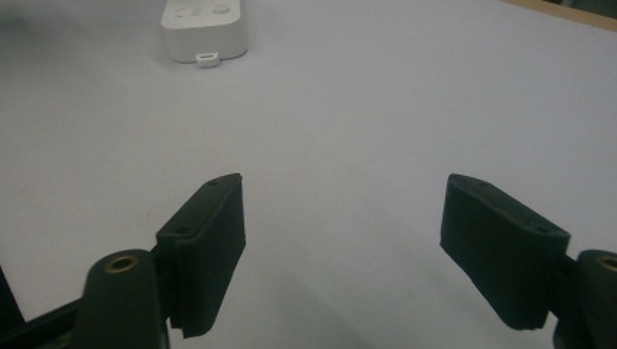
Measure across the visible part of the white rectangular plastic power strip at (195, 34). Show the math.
Real size ≈ 6.8 cm
Endpoints: (163, 34), (246, 34)
Apparent size = 246 - 163 = 83 px
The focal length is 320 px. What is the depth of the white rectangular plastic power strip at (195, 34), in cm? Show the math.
Distance = focal length * real size / apparent size = 320 * 6.8 / 83 = 26.2 cm
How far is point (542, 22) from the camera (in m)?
0.338
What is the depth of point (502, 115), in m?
0.234
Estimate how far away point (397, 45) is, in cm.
30.1
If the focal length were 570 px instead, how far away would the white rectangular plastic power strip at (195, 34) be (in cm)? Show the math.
Distance = focal length * real size / apparent size = 570 * 6.8 / 83 = 46.7 cm
